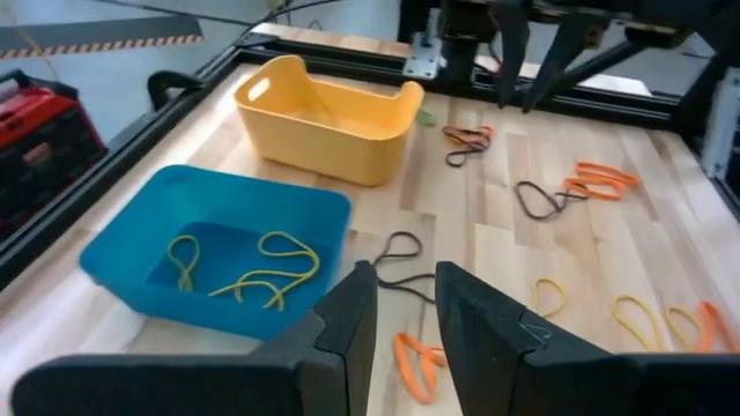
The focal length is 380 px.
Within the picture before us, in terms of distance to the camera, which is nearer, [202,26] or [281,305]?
[281,305]

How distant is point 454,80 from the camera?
60.2 centimetres

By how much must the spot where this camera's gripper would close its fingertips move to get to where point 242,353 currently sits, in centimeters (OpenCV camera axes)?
(-11.5, 9.4, 18.9)

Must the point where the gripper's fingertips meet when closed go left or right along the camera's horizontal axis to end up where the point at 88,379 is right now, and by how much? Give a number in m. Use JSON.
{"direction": "left", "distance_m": 0.037}

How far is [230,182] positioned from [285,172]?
0.108 meters

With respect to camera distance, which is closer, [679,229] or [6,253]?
[6,253]

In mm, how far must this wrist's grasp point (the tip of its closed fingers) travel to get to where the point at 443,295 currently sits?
17

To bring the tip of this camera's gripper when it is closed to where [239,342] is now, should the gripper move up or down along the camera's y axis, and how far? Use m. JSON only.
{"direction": "down", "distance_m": 0.088}

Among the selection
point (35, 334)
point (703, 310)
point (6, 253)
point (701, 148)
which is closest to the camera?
point (35, 334)

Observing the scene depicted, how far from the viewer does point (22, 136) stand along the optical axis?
4.172ft

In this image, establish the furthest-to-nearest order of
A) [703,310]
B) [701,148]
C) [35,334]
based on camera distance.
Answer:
[701,148]
[703,310]
[35,334]

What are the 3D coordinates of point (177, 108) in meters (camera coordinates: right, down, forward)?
(-0.264, -0.140, 0.501)

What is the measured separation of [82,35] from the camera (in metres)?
2.545

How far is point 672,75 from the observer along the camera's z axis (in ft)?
8.227

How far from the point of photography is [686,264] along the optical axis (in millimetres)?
396

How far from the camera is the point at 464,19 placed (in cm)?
53.1

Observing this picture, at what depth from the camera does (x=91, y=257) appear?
279 millimetres

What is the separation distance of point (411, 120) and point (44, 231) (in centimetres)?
37.5

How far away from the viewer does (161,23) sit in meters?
2.773

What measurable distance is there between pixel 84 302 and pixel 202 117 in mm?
291

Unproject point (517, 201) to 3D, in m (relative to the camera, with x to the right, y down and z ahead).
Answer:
(0.172, -0.012, 0.446)

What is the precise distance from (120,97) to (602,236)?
7.939 feet

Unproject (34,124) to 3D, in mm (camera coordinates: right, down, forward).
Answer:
(-1185, -306, 1295)

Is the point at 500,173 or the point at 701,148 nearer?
the point at 500,173

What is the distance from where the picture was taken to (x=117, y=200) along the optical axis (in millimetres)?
402

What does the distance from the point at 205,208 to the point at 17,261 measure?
16.0cm

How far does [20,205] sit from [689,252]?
1.853 meters
